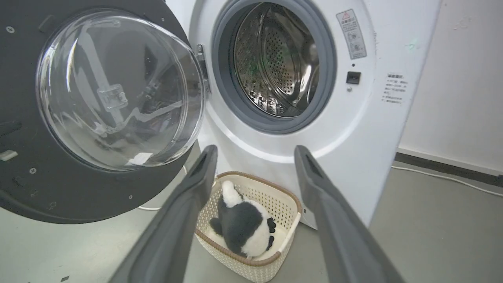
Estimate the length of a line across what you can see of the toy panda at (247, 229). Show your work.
Actual size ≈ 20.3 cm
Endpoints: (217, 206), (270, 247)
Size in pixels = sqrt((270 - 217)^2 + (247 - 206)^2) = 67 px
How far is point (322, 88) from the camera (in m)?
0.391
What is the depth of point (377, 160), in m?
0.372
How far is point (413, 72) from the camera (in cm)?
28.1
